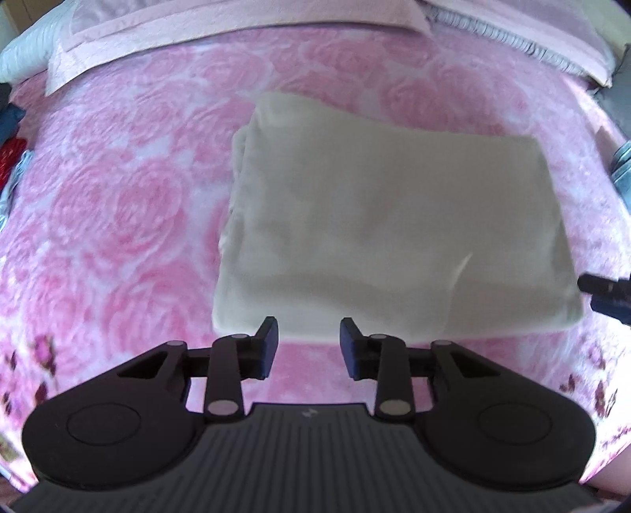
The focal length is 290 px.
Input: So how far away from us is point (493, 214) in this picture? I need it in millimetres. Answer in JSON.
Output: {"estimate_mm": 270}
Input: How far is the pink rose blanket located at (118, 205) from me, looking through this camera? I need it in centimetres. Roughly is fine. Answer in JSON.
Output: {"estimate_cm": 27}
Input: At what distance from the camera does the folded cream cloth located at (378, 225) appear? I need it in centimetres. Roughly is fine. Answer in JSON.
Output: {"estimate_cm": 26}
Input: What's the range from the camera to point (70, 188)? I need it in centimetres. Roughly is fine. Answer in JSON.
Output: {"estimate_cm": 28}
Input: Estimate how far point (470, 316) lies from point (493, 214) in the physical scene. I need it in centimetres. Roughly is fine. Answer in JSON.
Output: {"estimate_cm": 12}
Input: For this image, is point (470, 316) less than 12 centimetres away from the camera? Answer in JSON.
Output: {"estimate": false}
